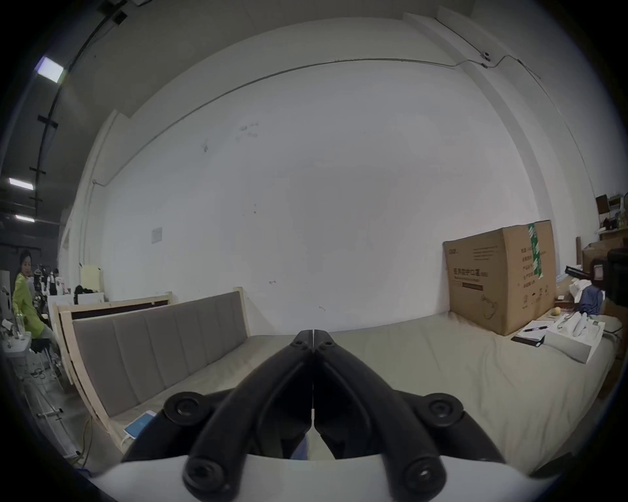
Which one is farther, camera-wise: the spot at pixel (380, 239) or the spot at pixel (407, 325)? the spot at pixel (380, 239)
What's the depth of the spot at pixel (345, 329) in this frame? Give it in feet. 3.9 feet
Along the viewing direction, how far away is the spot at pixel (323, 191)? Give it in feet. 4.2 feet
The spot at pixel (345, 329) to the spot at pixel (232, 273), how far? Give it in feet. 3.1 feet
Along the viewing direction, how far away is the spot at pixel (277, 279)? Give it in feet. 4.3 feet
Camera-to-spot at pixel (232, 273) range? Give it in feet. 4.5 feet
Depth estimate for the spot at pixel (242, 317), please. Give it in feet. 4.1 feet
